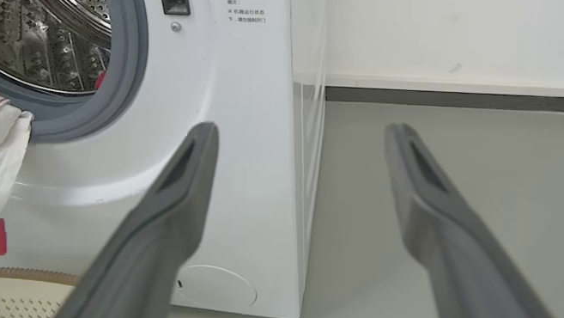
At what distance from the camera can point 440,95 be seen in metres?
0.988

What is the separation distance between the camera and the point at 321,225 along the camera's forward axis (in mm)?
769

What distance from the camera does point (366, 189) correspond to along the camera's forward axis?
0.827 metres

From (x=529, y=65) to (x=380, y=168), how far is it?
0.417 m

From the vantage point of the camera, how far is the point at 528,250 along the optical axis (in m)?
0.702

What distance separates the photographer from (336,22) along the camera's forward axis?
0.918 metres

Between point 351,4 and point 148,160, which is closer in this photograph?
point 148,160

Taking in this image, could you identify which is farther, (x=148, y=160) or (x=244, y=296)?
(x=244, y=296)

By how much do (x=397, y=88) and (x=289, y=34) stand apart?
72.7cm

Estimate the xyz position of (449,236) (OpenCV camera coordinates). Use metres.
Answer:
(0.031, 0.014, 0.080)

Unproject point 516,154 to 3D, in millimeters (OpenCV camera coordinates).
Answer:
(493, -11, 877)

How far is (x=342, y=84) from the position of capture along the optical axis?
101.2 cm

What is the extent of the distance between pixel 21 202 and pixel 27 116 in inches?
4.81

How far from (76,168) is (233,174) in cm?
19.8

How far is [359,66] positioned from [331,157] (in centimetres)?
24.1

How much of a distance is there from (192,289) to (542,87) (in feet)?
2.803

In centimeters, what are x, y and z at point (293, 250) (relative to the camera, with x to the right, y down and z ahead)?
(1.3, 10.5, 50.9)

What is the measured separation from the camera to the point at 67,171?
0.507 metres

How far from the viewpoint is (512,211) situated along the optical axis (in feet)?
2.504

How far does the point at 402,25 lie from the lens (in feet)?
2.941

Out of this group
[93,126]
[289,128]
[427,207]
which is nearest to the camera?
[427,207]

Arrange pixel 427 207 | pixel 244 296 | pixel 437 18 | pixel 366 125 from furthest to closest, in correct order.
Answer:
1. pixel 366 125
2. pixel 437 18
3. pixel 244 296
4. pixel 427 207

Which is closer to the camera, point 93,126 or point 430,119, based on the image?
point 93,126
